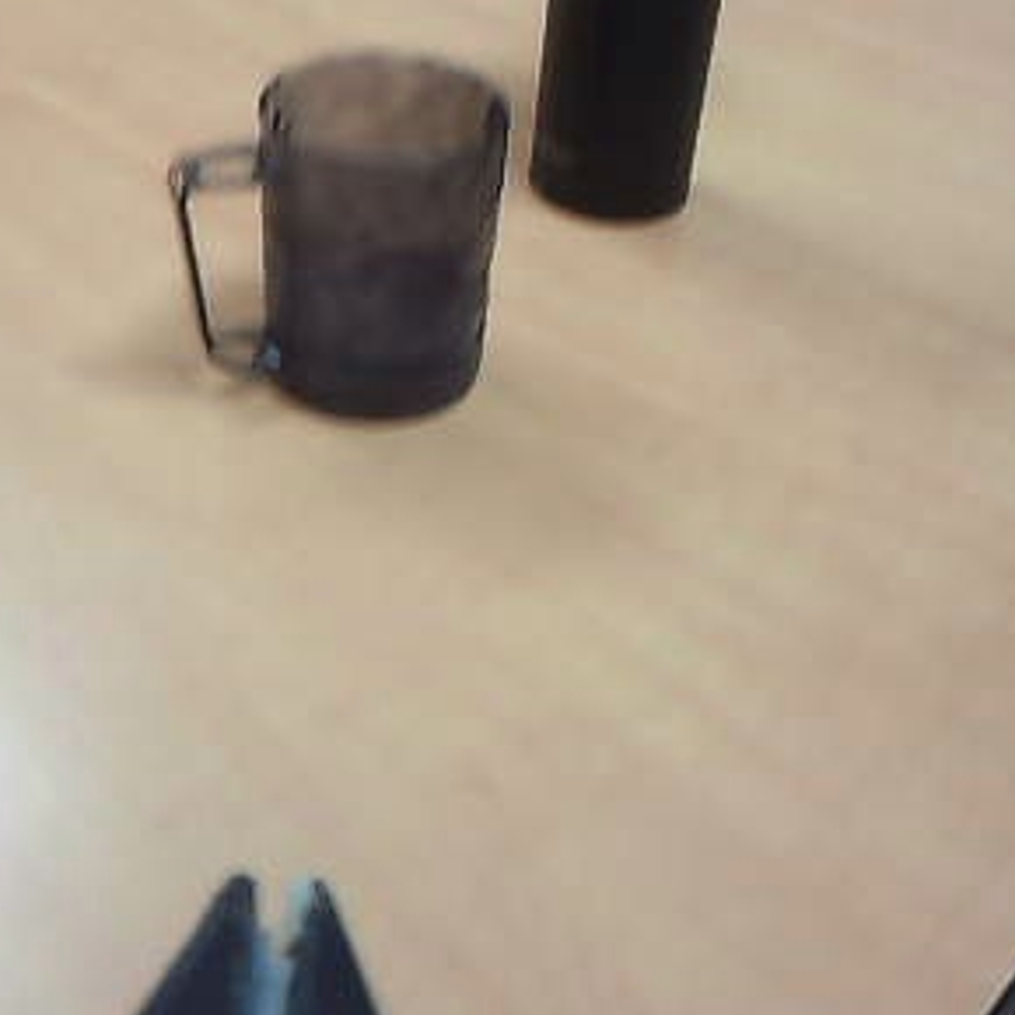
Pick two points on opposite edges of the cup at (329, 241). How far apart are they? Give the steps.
True span ≈ 11.4 cm
Endpoints: (308, 403), (354, 49)
Apparent span = √((354 − 308)² + (403 − 49)²) = 357 px
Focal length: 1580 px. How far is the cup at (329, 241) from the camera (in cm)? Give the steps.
Depth = focal length × true span / apparent span = 1580 × 11.4 / 357 = 50.5 cm
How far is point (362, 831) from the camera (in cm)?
37.4
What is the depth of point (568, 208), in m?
0.620
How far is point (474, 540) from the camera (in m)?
0.459
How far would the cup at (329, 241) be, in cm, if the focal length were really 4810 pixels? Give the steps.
Depth = focal length × true span / apparent span = 4810 × 11.4 / 357 = 153.6 cm
